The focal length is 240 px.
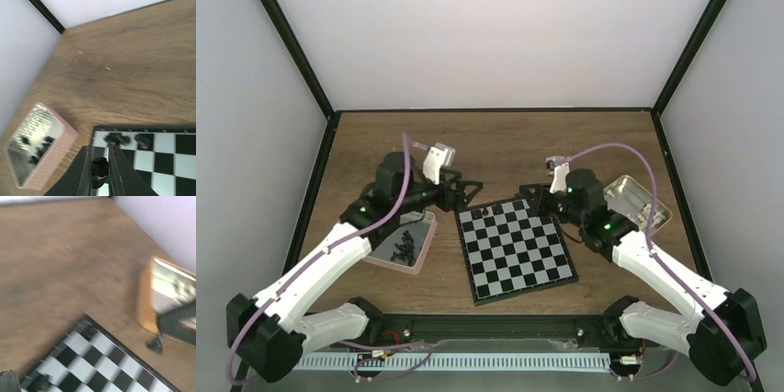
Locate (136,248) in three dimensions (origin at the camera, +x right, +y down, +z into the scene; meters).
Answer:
(0.112, -0.131, 0.686)

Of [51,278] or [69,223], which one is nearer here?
[51,278]

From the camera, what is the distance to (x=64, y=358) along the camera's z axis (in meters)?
0.376

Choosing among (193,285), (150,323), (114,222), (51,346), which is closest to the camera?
(51,346)

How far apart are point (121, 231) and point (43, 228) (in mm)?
237

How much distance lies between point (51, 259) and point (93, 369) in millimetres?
259

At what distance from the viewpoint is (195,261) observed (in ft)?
2.407

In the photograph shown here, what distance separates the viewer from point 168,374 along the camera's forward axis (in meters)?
0.450

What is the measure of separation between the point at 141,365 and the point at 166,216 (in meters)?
0.520

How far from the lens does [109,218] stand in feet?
2.393

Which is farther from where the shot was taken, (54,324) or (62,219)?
(62,219)

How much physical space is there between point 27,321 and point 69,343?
0.081 meters

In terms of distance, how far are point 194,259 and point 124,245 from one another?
23.8cm

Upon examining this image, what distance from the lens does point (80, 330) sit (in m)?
0.420

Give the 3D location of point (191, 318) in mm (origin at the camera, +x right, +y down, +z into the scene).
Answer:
(84, 22, 210)

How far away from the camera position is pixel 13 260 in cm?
48.7

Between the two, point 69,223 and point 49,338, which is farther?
point 69,223

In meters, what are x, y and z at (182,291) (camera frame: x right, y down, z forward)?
(0.222, -0.007, 0.619)

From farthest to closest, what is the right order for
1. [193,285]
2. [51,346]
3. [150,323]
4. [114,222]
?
[114,222], [193,285], [150,323], [51,346]

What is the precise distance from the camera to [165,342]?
0.498 meters

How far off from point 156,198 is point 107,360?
1.900 feet

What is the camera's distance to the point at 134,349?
45.7cm

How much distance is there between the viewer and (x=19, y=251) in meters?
0.508
